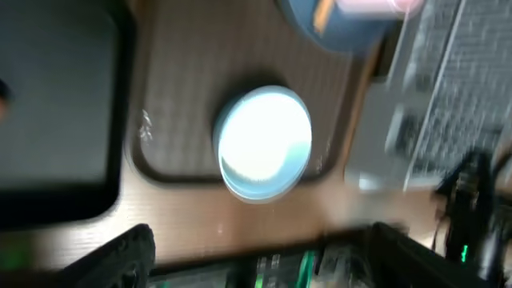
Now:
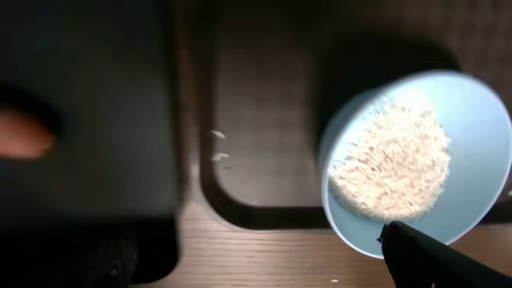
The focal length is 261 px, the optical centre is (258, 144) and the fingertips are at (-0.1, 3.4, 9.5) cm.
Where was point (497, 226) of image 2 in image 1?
[307, 188]
